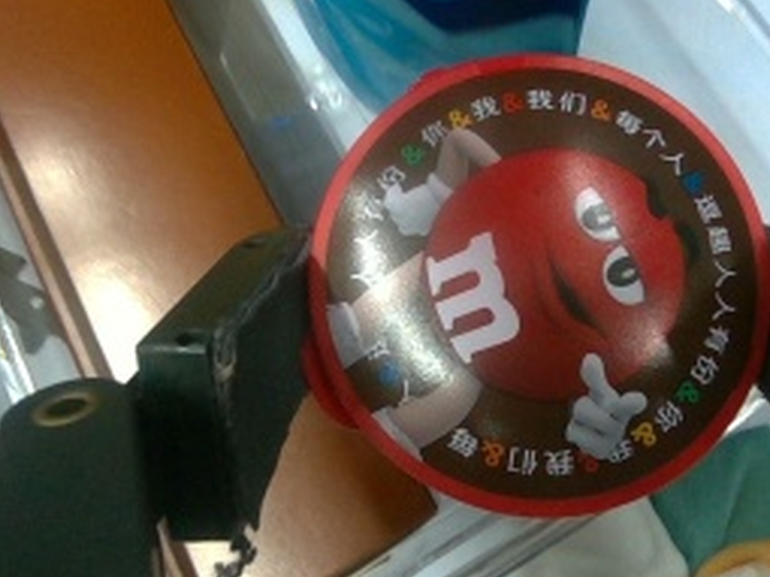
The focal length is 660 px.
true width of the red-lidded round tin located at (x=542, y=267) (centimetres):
6
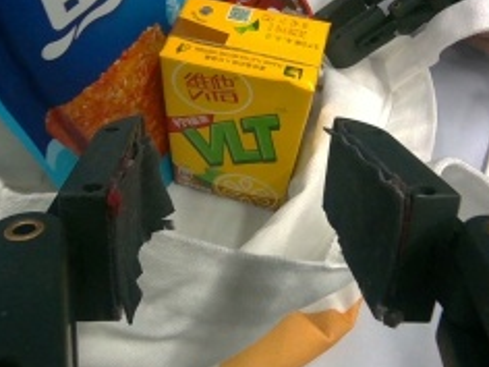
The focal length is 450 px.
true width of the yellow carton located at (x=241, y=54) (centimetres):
6
